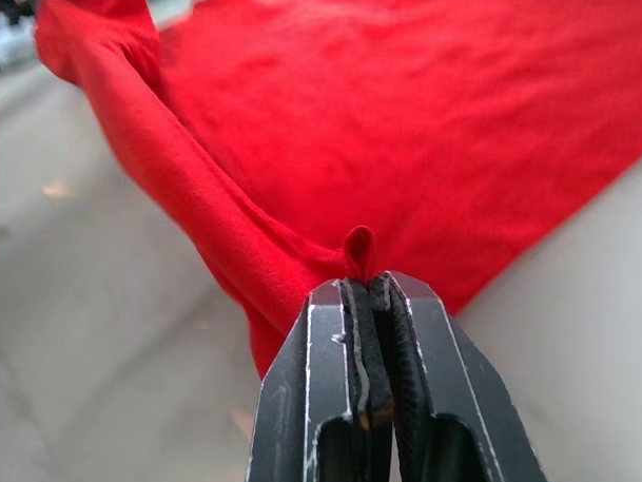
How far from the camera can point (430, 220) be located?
138 millimetres

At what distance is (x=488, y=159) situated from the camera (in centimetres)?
15.5

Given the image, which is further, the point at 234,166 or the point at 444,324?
the point at 234,166

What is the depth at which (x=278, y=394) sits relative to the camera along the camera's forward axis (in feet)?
0.199

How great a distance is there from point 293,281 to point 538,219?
8.4 centimetres

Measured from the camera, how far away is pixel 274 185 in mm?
177

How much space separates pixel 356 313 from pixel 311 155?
123mm

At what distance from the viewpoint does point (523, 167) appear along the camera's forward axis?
0.488 ft

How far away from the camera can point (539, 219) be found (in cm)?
13.5

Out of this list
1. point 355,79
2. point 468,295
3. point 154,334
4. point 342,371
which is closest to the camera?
point 342,371

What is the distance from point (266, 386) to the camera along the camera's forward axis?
6.3 cm

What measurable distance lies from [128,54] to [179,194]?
0.148 m

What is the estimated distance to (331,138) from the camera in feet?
0.622

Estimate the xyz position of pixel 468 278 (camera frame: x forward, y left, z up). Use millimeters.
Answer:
(124, -44, -11)

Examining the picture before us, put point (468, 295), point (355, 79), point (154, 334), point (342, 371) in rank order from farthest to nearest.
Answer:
1. point (355, 79)
2. point (154, 334)
3. point (468, 295)
4. point (342, 371)

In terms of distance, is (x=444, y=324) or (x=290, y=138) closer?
(x=444, y=324)

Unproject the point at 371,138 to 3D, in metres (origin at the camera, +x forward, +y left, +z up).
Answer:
(0.182, -0.022, 0.045)

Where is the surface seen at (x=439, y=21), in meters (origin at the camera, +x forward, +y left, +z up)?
(0.236, -0.068, 0.126)

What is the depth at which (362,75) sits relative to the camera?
0.219 meters

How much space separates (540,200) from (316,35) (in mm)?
188

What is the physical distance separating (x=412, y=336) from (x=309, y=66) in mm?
208

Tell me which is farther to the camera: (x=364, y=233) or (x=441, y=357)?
(x=364, y=233)
